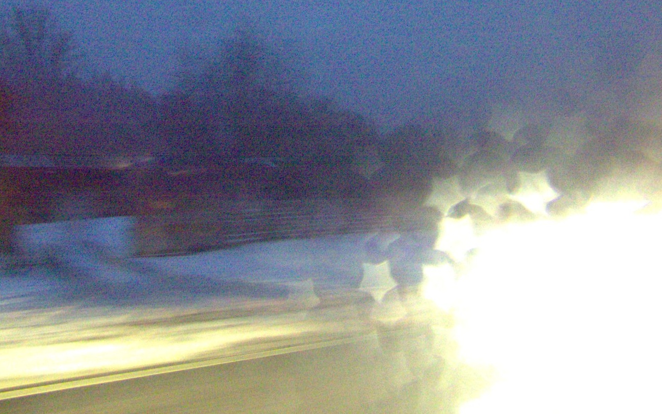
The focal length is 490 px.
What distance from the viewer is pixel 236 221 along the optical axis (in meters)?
16.7

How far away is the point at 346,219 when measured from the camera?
19385 mm

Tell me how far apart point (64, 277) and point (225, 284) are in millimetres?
3939

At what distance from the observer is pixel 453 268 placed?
9.76 meters

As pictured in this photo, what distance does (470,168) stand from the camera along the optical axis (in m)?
26.6

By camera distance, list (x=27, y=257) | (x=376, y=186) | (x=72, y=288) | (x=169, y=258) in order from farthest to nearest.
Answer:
(x=376, y=186), (x=27, y=257), (x=169, y=258), (x=72, y=288)

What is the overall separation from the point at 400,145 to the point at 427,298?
20780mm

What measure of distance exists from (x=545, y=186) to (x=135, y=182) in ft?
115

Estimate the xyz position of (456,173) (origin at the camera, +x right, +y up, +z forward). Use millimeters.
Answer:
(6715, 1754, 26715)

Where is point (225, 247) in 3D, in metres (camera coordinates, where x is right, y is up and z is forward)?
(-3.39, -1.24, 15.28)

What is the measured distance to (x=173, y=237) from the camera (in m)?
15.5

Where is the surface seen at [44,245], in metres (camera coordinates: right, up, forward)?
(-10.54, -1.38, 17.13)

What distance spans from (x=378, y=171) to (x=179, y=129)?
29574 millimetres

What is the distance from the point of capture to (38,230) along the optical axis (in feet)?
93.6

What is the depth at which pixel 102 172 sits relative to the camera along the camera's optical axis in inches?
1846

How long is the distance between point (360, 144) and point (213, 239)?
3061cm

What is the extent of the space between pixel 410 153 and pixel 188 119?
12175 millimetres

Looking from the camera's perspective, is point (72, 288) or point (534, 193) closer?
point (72, 288)

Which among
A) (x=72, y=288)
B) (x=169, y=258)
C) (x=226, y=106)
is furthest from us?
(x=226, y=106)

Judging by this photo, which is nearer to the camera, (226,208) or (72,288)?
(72,288)

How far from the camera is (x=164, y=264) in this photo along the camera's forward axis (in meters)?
11.6

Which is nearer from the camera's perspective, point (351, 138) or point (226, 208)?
point (226, 208)

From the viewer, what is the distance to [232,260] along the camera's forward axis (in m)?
12.0
